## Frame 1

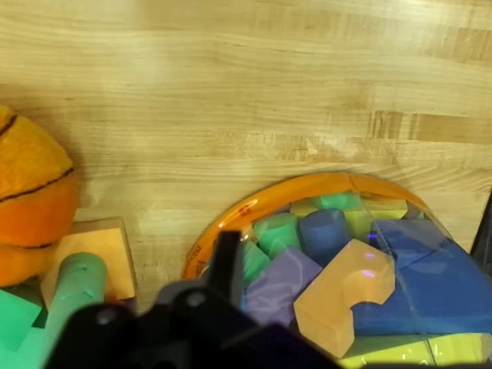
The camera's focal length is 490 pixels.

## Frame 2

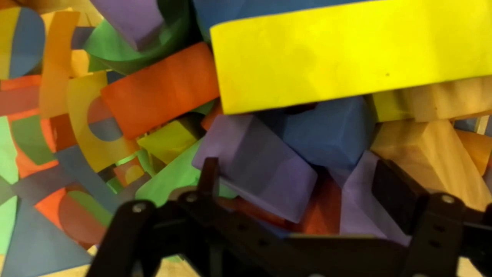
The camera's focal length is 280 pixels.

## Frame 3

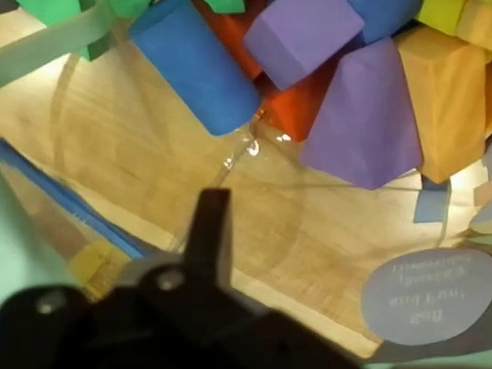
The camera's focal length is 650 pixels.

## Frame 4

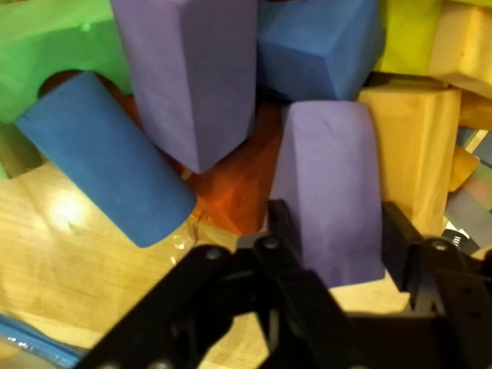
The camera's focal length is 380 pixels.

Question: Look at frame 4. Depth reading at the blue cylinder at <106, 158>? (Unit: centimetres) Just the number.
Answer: 16.8

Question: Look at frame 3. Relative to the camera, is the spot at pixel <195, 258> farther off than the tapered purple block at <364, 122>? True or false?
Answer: false

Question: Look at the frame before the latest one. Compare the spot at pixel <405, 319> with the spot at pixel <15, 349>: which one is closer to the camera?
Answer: spot at pixel <15, 349>

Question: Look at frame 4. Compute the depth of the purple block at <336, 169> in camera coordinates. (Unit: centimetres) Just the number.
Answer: 15.2

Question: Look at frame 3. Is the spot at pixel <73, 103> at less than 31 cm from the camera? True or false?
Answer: false

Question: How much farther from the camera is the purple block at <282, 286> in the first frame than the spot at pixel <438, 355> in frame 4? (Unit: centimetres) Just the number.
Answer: 28.3

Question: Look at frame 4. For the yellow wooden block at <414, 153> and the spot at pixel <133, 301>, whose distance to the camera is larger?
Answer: spot at pixel <133, 301>

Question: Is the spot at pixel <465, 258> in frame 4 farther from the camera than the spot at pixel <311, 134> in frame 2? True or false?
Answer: false

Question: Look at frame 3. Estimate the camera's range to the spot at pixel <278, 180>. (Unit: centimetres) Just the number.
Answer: 49.4

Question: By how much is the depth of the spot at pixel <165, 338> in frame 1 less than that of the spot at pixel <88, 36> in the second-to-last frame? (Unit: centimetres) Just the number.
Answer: 20.4

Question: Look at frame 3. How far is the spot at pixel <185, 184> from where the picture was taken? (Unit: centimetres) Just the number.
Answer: 50.6

